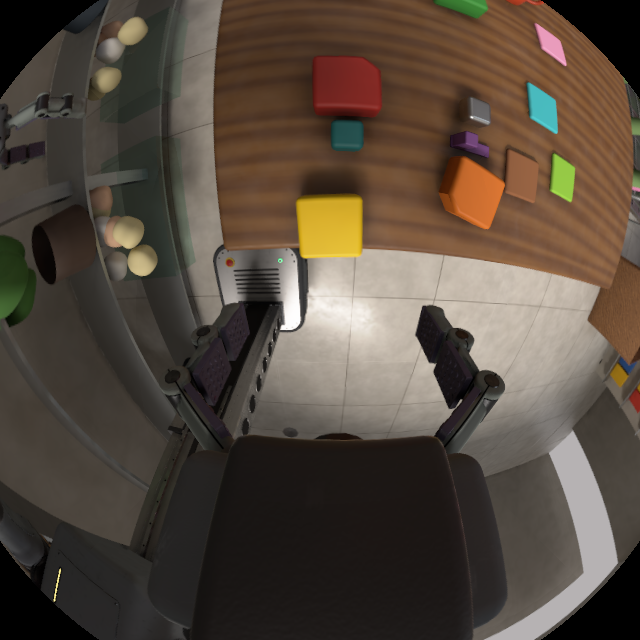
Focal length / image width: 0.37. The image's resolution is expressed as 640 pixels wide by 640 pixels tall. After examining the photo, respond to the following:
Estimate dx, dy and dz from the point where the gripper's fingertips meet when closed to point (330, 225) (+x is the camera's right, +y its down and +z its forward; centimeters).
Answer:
(0.6, -12.6, 15.8)

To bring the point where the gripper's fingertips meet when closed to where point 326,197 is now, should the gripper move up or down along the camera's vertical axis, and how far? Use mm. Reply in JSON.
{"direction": "up", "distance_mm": 160}

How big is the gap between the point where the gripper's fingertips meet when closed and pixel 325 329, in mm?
1297

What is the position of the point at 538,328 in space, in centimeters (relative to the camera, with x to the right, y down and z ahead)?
(180.3, 7.0, 133.8)

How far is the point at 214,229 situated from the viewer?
1.113m

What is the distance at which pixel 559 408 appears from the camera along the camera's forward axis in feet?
6.828

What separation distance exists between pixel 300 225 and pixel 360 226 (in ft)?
0.267

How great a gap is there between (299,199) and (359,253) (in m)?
0.112

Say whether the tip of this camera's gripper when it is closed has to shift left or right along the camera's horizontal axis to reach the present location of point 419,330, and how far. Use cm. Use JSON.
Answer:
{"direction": "right", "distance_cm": 5.3}

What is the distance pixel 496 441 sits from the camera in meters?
2.405

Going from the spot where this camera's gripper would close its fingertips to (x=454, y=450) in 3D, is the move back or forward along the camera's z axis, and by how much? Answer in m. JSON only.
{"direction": "back", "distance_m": 0.078}

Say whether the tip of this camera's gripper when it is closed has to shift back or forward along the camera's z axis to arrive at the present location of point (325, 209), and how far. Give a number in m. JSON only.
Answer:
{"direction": "forward", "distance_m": 0.146}

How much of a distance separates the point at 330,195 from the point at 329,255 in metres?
0.085

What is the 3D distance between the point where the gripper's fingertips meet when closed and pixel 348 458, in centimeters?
11.5

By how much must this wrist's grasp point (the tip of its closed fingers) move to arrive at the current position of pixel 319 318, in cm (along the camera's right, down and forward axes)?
(-1.1, -0.8, 125.3)

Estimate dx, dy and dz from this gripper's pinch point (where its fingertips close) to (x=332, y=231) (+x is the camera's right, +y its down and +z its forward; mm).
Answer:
(9, -119, 162)

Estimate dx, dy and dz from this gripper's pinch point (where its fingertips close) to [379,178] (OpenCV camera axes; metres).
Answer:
(0.081, -0.210, 0.158)

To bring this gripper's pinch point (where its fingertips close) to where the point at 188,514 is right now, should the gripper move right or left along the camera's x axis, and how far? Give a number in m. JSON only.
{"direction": "left", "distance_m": 0.035}

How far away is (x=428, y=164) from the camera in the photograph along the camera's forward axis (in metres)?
0.276

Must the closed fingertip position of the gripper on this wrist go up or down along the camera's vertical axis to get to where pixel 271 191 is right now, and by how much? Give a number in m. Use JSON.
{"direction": "up", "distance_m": 0.196}
